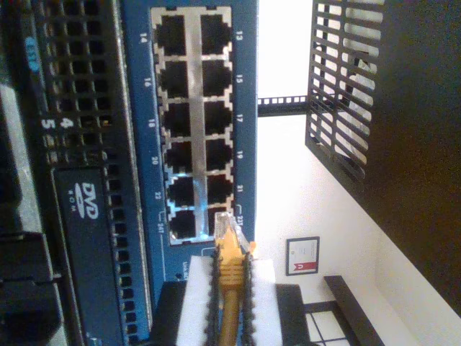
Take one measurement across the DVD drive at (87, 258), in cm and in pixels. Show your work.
Real size ≈ 1.5 cm
Opposite edges: (70, 261), (112, 254)
Size in the image = √((112 - 70)² + (261 - 254)²) = 43 px
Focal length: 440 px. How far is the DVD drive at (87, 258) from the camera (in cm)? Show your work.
Distance = focal length · real size / size in the image = 440 · 1.5 / 43 = 15.3 cm
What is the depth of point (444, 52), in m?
0.297
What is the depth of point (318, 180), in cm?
452.4
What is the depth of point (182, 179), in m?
0.164
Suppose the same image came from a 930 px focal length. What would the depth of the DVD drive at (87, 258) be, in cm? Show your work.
Distance = focal length · real size / size in the image = 930 · 1.5 / 43 = 32.4 cm
